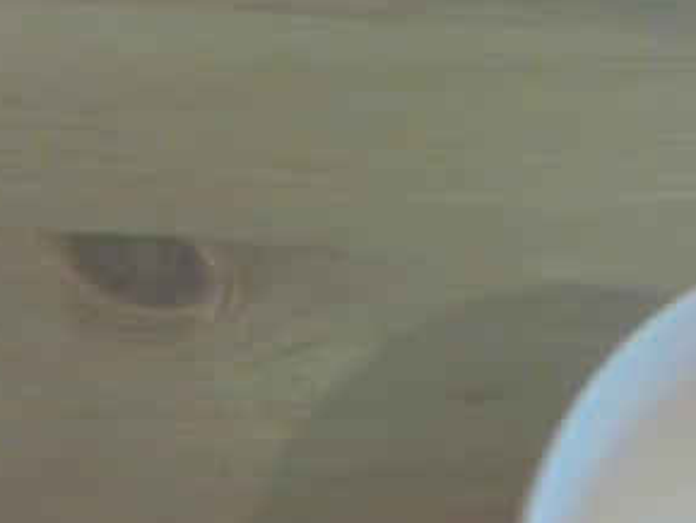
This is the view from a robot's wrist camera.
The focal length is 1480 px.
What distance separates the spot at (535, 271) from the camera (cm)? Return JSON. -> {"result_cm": 27.8}
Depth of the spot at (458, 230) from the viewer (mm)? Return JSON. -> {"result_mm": 279}
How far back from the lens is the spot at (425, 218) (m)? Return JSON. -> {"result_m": 0.279}
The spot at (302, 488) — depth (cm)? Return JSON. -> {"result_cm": 25.5}
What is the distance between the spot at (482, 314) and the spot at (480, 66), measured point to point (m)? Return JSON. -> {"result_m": 0.052}
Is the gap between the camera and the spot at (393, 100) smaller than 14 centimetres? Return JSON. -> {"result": false}
